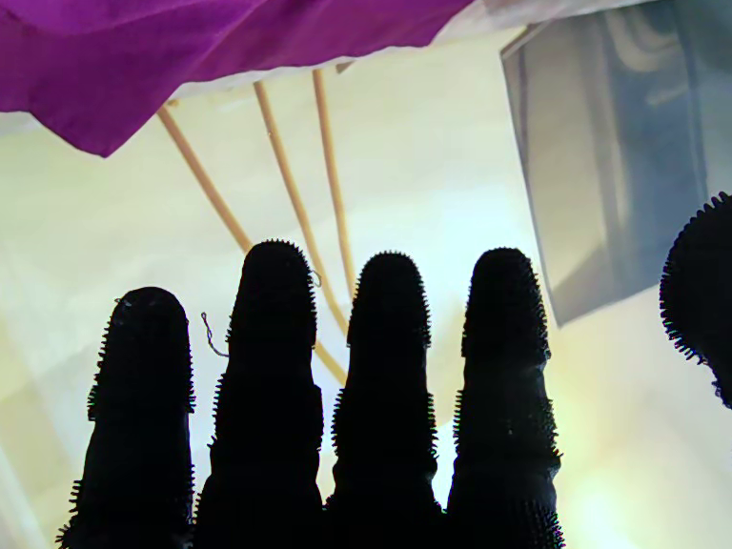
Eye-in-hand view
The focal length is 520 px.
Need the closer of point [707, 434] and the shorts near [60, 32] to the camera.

That would be the shorts near [60, 32].

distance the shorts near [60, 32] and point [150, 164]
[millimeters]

Around 261 mm.

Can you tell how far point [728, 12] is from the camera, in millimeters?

Its depth is about 799 mm.

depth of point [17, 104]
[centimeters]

32.8 cm, roughly.

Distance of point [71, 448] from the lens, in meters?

About 0.432 m from the camera.

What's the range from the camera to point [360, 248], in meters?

0.592 m from the camera.

